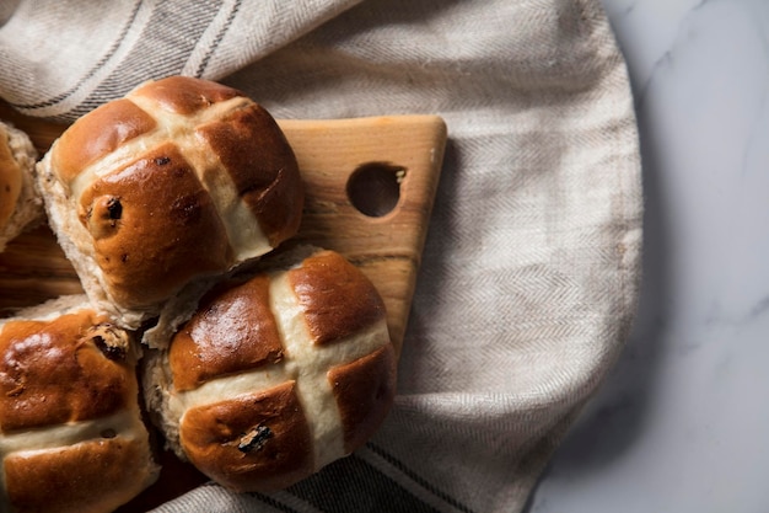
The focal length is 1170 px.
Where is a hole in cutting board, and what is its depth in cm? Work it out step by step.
Position in the image: (375, 188)
Opposite edges: (355, 207), (402, 166)
Size in the image = √((402 − 355)² + (207 − 166)²) = 62 px
Actual size ≈ 2.0 cm
Depth = focal length × actual size / size in the image = 1170 × 2.0 / 62 = 37.7 cm
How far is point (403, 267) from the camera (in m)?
0.37
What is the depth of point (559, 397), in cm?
36.9
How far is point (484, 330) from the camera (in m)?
0.38
